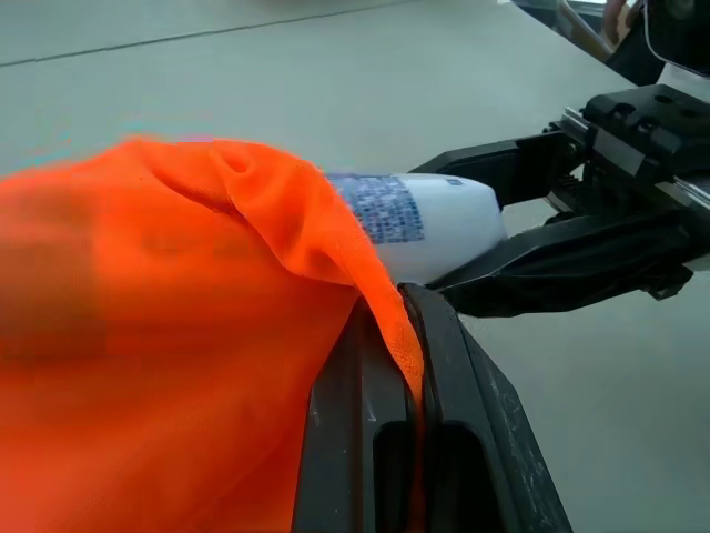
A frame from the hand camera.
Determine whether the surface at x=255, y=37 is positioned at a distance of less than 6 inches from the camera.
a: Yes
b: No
b
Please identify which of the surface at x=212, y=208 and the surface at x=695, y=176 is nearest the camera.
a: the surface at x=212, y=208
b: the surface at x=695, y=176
a
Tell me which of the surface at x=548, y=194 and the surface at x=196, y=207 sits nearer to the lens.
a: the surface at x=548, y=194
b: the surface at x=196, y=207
b
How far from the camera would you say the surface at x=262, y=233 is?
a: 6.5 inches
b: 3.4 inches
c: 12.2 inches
b
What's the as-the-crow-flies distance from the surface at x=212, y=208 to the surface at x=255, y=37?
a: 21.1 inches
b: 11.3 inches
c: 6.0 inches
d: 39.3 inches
b
